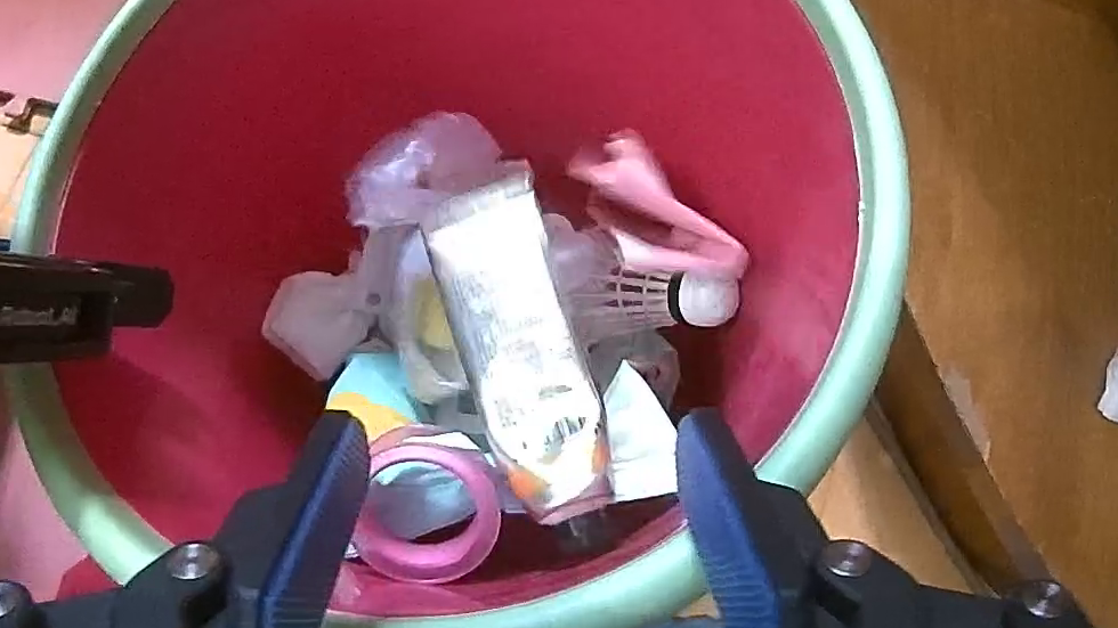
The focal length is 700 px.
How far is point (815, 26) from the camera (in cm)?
17.3
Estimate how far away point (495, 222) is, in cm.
21.6
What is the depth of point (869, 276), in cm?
13.9
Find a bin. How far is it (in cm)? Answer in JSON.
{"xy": [880, 186], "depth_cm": 14.6}
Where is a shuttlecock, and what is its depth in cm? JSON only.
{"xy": [673, 294], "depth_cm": 24.3}
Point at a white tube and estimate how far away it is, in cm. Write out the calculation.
Pixel: (526, 343)
Opposite edges: (472, 190), (573, 518)
Span in pixels = sqrt((573 - 472)^2 + (518 - 190)^2) = 343 px
Actual span ≈ 10.4 cm
Depth = focal length * actual span / span in pixels = 700 * 10.4 / 343 = 21.2 cm
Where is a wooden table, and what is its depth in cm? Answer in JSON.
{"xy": [1039, 163], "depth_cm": 27.7}
